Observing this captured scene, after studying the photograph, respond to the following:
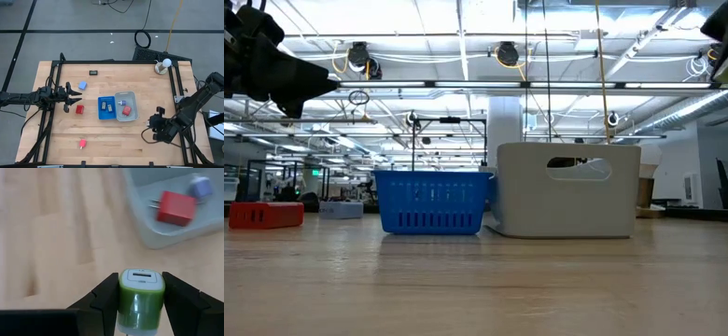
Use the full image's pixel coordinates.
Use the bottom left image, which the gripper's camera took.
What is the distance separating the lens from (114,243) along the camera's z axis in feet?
0.808

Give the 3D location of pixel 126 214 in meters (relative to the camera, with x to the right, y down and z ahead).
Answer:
(0.026, -0.065, 0.259)

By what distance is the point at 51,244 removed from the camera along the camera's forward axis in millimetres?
250

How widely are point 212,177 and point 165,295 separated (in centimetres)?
29.2

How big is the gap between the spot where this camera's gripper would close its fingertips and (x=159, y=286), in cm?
2.5

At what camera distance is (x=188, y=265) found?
9.12 inches

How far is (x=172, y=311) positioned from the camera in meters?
0.080

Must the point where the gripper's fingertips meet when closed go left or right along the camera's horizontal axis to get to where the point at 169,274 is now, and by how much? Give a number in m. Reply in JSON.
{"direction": "right", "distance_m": 0.018}

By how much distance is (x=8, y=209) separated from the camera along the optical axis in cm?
26.9

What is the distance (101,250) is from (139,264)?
0.211ft

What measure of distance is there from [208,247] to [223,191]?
114 mm

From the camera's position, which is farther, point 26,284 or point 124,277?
point 26,284

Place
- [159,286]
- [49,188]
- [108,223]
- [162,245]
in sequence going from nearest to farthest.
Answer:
[159,286] → [162,245] → [108,223] → [49,188]

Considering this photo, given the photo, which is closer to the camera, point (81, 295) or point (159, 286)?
point (159, 286)

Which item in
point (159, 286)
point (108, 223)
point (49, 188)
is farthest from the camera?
point (49, 188)

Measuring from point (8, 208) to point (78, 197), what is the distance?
11.9 centimetres

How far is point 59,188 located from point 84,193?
0.045 m

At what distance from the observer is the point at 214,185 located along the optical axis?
26.6 cm

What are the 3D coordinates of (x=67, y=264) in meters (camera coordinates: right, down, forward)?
(-0.069, 0.019, 0.241)

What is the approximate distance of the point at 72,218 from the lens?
0.856 ft

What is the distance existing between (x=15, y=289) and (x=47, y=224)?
0.362ft

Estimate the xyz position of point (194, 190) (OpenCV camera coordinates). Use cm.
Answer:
(14.2, -10.6, 24.5)

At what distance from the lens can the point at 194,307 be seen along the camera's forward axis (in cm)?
5.8

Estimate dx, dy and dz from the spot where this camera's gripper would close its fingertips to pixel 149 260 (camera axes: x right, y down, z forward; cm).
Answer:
(4.1, -0.5, 12.9)

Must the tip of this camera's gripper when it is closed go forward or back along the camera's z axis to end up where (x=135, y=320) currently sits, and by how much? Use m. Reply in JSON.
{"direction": "back", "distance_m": 0.023}

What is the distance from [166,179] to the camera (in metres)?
0.273

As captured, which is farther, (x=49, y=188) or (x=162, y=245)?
(x=49, y=188)
